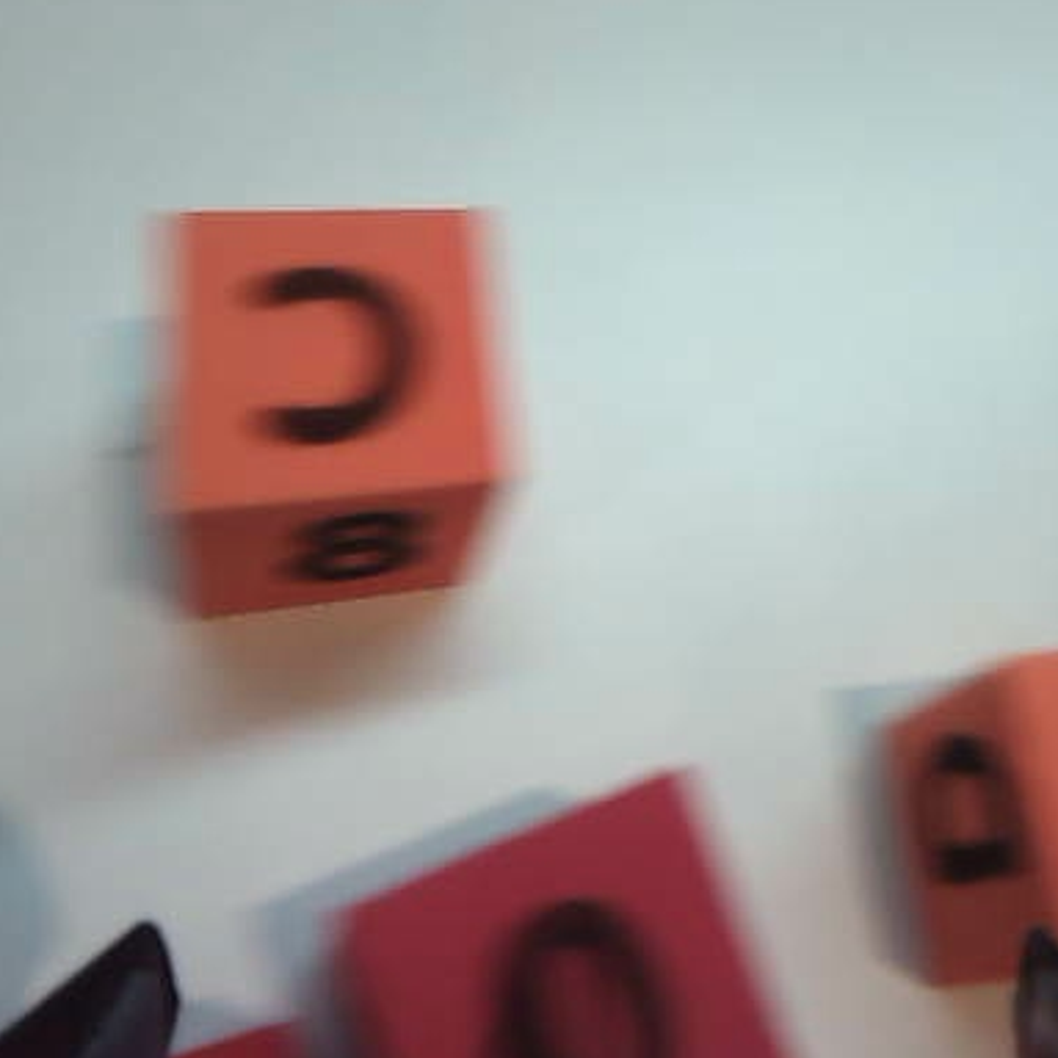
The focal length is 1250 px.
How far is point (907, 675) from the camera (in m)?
0.25
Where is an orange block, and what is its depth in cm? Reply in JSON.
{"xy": [335, 454], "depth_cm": 18.7}
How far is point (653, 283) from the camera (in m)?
0.27
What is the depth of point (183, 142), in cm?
25.6
